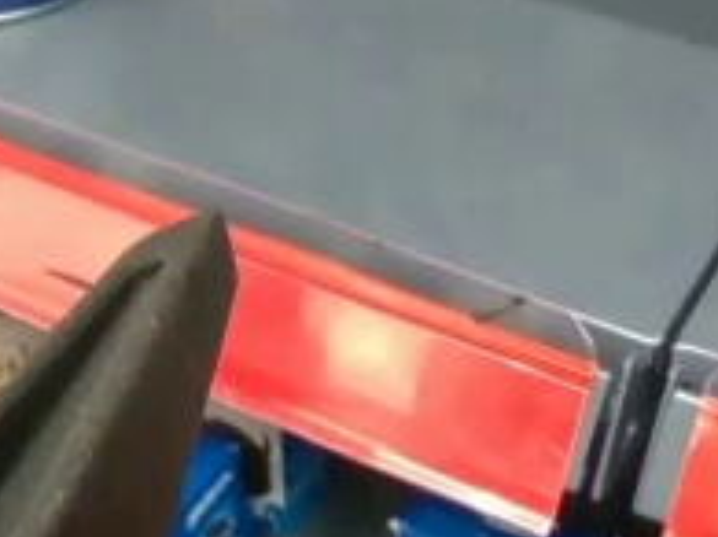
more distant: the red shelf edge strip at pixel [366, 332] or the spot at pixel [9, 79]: spot at pixel [9, 79]
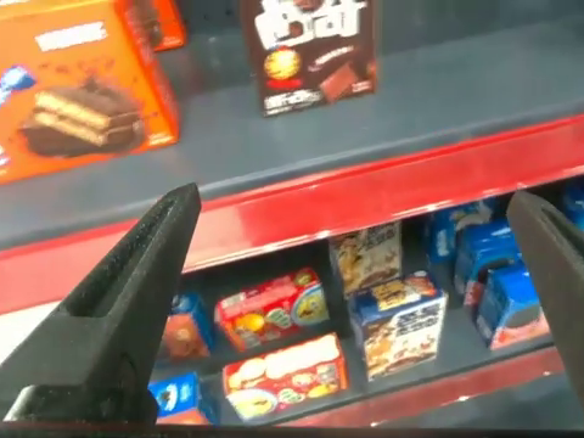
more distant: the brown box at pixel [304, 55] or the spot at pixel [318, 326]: spot at pixel [318, 326]
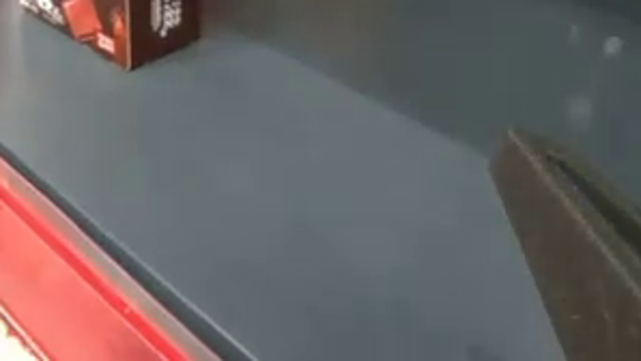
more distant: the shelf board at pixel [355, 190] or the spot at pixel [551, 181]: shelf board at pixel [355, 190]
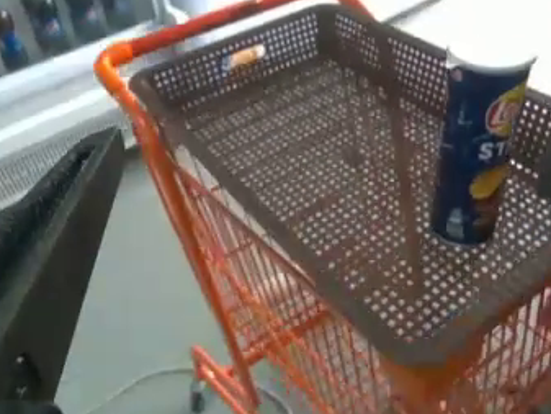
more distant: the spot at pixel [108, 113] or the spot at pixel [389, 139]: spot at pixel [108, 113]
